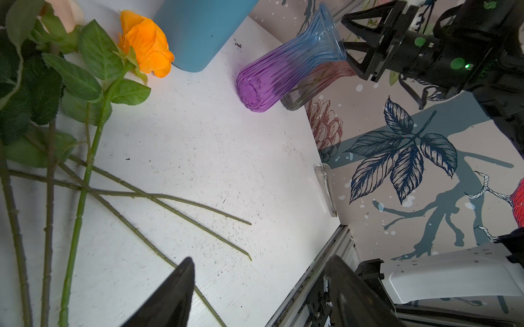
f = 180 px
Could you estimate how far the orange rose seen at x=147, y=42 is from the camera?
[A] 0.234 m
[B] 0.353 m
=> [A]
narrower than 0.02 m, the orange rose seen at x=147, y=42?
[A] Yes
[B] No
=> [B]
